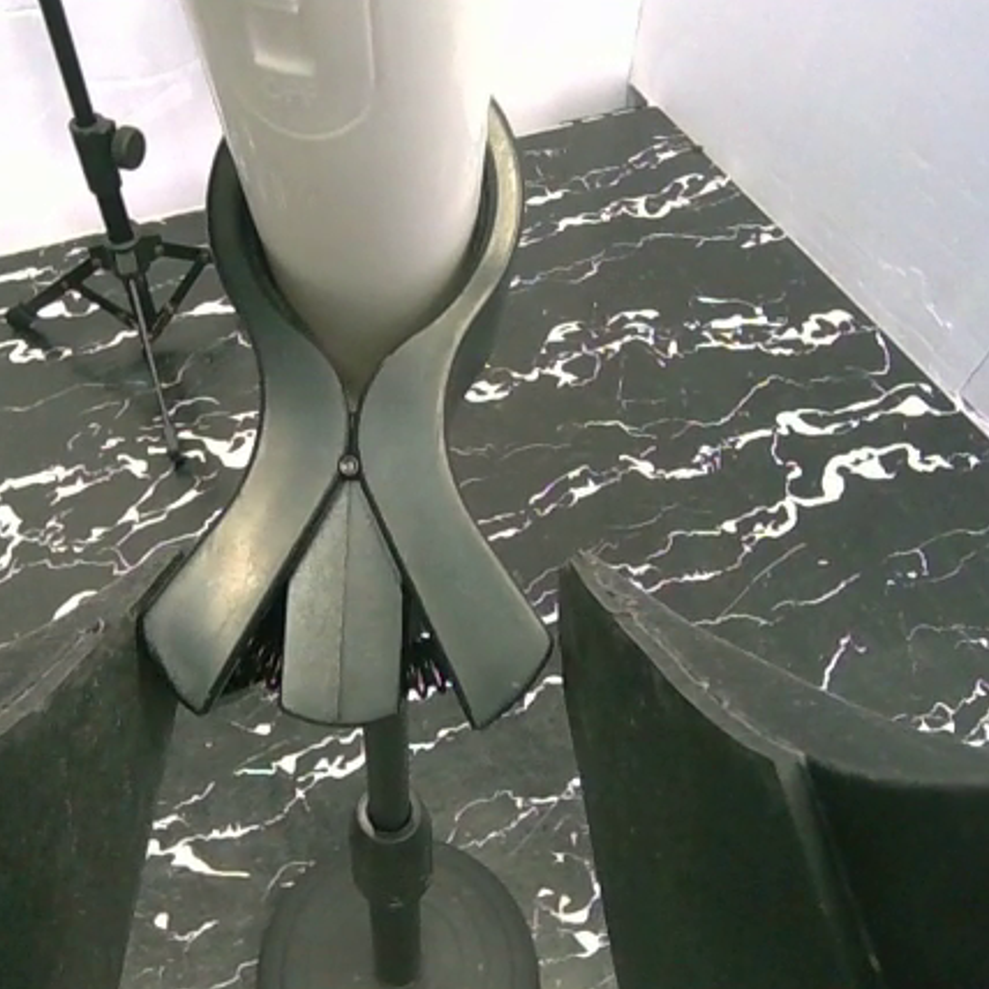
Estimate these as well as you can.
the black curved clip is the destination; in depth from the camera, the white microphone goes farther
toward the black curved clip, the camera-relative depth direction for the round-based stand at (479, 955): closer
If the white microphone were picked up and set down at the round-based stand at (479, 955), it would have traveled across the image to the right.
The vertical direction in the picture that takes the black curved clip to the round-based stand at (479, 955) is down.
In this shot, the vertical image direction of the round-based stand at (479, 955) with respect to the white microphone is down.
